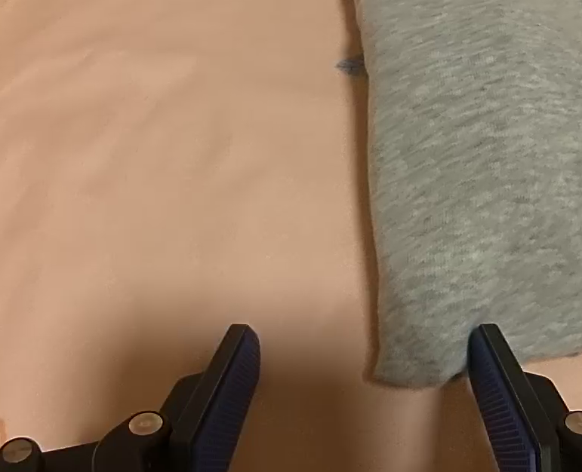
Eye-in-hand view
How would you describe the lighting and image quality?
Warm, dim light; slightly soft focus
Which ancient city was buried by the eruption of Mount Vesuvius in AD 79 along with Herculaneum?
Pompeii
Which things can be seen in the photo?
A grey cloth item, a peach-coloured sheet-like surface, a small bluish mark or scrap, and two black gripper fingers.
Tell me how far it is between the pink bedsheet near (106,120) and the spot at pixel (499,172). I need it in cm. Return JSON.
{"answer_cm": 14.3}
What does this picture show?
A piece of grey fabric lies on a peach-coloured surface, with the dark fingers of a gripper at the bottom edge.
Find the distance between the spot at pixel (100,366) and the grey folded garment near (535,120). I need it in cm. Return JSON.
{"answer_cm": 14.3}
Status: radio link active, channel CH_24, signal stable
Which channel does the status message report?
CH_24
